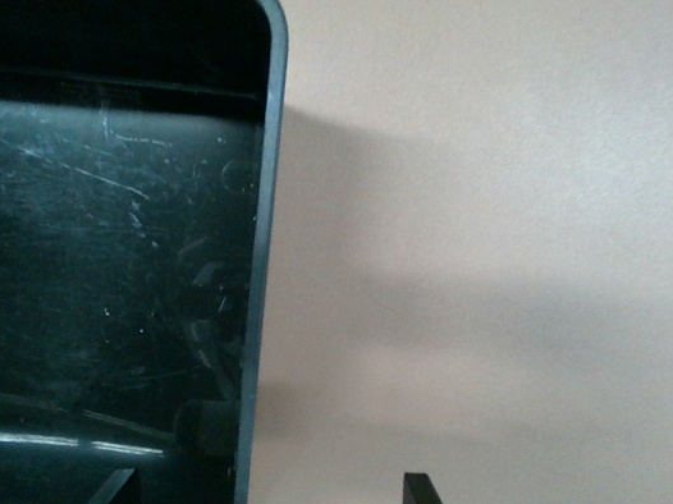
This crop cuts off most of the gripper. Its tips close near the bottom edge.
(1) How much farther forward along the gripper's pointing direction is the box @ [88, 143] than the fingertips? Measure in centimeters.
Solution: 6.0
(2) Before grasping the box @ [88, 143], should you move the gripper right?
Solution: No
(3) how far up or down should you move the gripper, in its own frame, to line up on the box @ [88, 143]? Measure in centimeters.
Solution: up by 12.4
